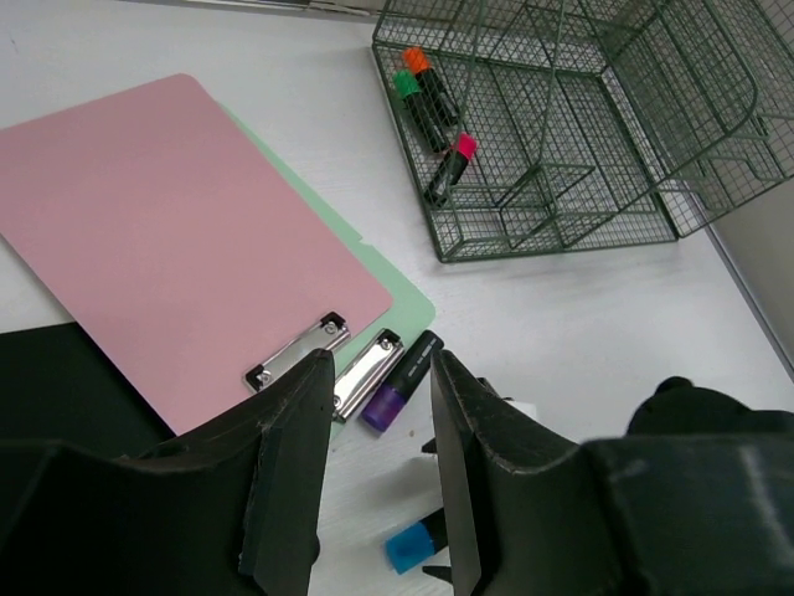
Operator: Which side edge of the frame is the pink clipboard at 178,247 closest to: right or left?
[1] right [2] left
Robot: 2
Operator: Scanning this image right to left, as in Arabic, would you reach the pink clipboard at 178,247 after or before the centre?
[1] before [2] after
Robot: 2
